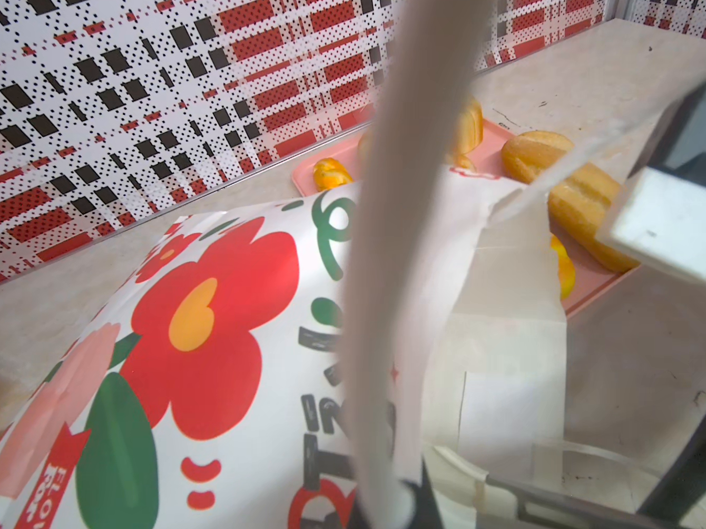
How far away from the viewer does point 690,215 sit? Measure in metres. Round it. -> 0.08
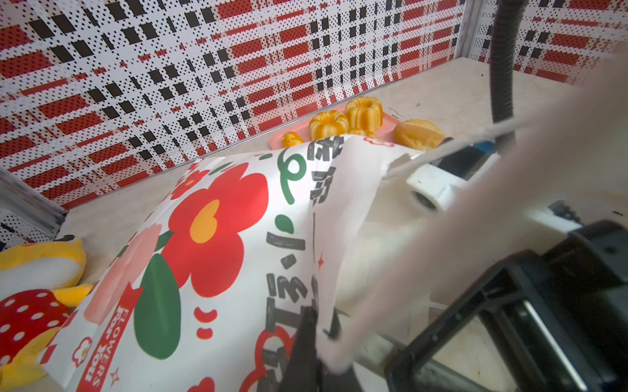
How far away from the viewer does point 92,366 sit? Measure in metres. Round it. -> 0.11
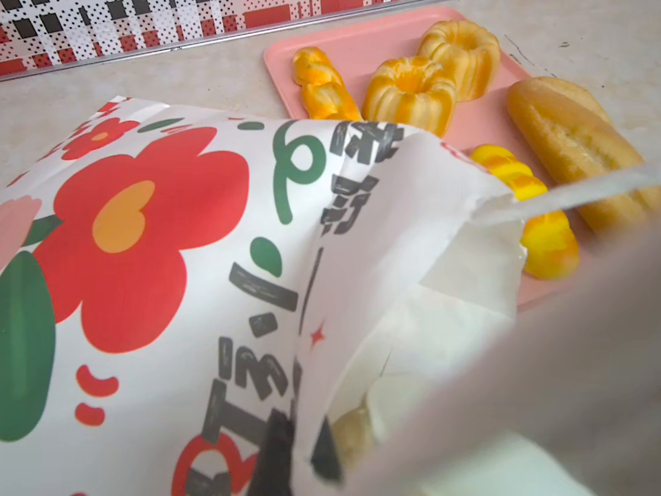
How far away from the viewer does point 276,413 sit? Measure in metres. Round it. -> 0.10
